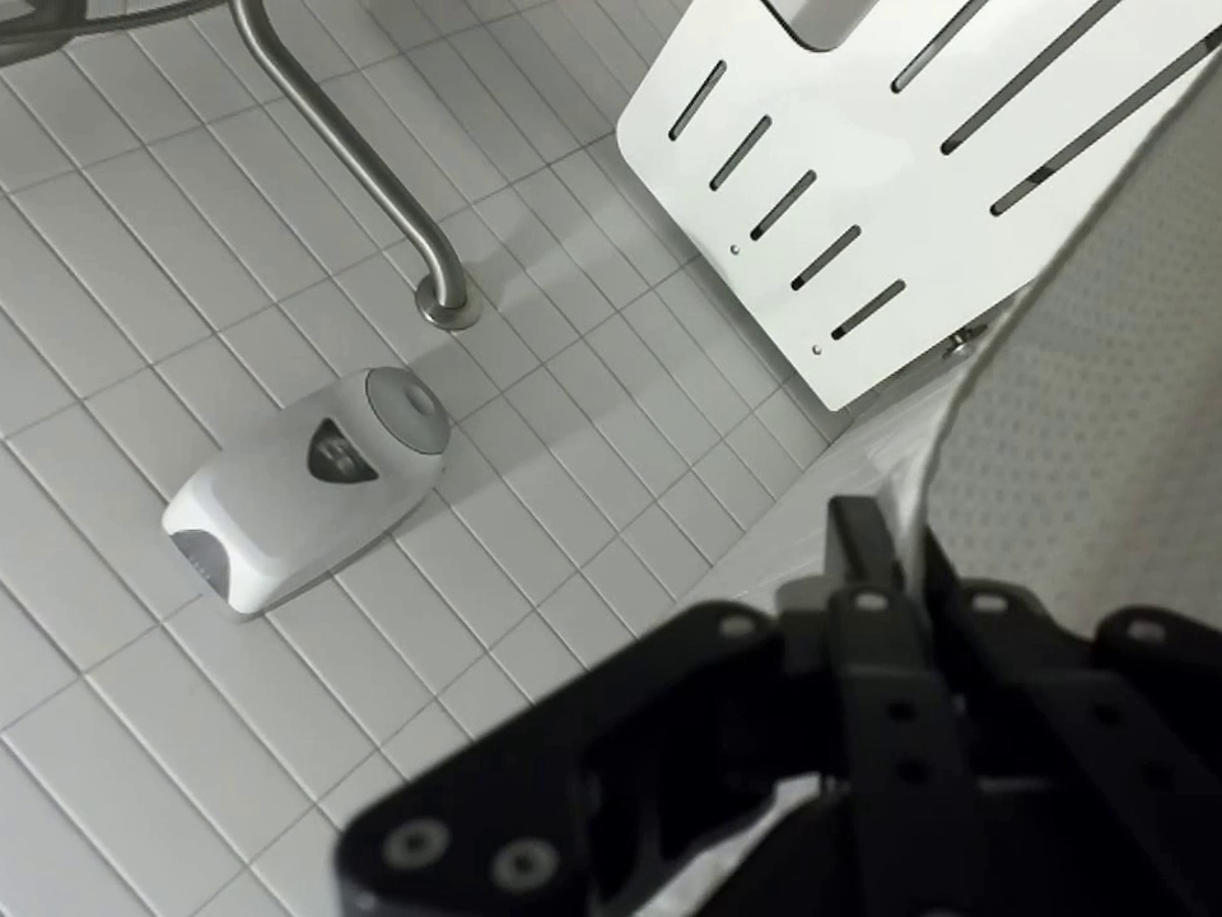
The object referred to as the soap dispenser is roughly 27.8 centimeters long.
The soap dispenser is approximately 15.2 centimeters in width.
